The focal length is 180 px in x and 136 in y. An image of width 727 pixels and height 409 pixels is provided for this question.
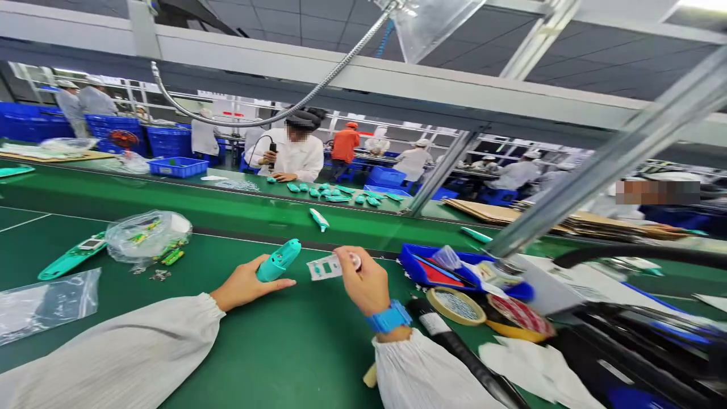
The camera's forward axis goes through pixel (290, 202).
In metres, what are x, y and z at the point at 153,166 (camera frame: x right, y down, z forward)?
(-0.616, -0.217, 0.805)

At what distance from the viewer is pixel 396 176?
3.122 m

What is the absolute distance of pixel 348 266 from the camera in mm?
262

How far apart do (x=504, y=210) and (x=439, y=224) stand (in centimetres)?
48.9

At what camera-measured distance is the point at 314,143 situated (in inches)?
45.03

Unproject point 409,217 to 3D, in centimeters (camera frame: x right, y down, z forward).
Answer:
(52.5, 9.0, 79.1)

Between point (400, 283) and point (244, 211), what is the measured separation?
971 mm

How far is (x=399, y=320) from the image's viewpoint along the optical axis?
21.3 centimetres

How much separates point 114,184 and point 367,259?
118.1 centimetres

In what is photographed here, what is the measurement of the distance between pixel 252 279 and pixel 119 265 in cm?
26.4

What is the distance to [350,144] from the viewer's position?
10.319 feet

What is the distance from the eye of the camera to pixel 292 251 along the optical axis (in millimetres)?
250

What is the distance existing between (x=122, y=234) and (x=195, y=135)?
343.5 cm

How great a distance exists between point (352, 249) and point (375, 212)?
62.2 centimetres

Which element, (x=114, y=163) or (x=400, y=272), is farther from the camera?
(x=114, y=163)

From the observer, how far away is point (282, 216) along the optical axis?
1157 millimetres

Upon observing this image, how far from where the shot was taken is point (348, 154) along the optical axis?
3.237 m

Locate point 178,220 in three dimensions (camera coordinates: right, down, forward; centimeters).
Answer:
(-24.2, 5.1, 38.6)

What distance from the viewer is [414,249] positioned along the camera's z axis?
0.438 meters
